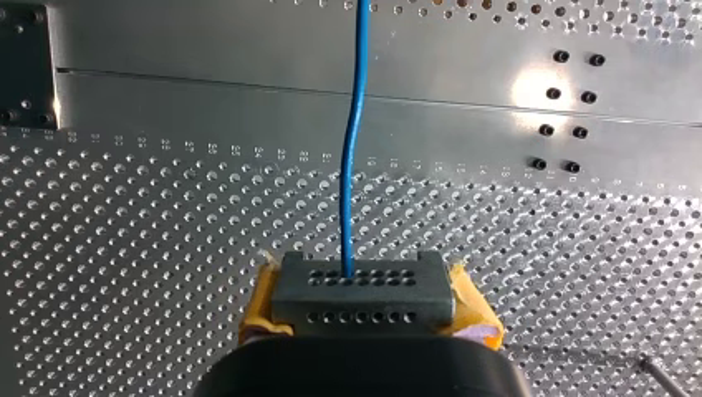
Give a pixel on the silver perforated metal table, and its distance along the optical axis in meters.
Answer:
(530,88), 0.421 meters

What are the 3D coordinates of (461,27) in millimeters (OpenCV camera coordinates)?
(88, -150, 406)

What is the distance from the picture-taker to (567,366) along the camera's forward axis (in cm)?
50.5

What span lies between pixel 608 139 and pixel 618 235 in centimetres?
9.2

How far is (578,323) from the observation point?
1.610 ft

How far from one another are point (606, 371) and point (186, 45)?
0.503 m

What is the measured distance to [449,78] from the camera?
1.373 feet

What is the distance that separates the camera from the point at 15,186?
44.5 centimetres

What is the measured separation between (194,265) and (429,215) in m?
0.225

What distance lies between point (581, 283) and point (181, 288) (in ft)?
1.254

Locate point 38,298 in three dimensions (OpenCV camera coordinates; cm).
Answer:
(-30.1, 8.2, 47.9)

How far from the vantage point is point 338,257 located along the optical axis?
469mm

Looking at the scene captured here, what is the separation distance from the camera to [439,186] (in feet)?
1.465

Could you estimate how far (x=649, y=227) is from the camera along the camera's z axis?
0.460 m

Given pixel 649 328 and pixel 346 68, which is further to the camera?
pixel 649 328

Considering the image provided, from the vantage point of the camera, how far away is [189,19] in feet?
1.324

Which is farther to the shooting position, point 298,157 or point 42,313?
point 42,313
